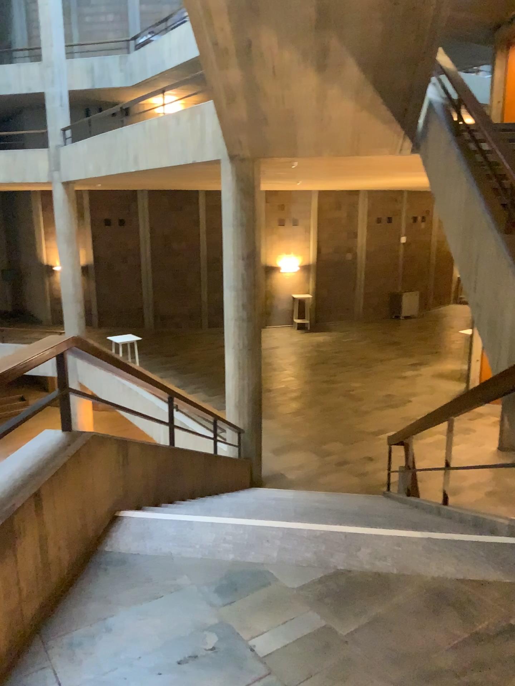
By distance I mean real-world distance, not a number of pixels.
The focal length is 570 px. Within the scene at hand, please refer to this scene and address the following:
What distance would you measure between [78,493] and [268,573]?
2.87ft

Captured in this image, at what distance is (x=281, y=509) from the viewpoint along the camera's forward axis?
3.70 meters

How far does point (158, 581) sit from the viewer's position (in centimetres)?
233

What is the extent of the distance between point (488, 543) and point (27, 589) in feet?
6.42

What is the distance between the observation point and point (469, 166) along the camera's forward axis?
4.44 metres

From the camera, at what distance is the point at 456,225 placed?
14.1 ft

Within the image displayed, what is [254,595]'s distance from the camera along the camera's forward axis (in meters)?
2.25

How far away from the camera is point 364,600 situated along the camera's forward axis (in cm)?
222

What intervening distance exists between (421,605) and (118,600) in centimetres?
117

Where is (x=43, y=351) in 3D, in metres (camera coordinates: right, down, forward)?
(-0.89, 0.07, 2.38)

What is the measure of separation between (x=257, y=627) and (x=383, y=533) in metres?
0.87

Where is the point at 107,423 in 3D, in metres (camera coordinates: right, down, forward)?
(-0.84, 0.49, 3.19)

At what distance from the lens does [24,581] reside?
1.97 metres

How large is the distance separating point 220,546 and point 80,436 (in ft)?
2.62

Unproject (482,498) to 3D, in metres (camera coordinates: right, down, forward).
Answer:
(1.32, 0.95, 3.33)

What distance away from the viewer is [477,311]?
4.37 meters

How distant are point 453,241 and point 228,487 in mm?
2675

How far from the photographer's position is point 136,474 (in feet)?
10.4
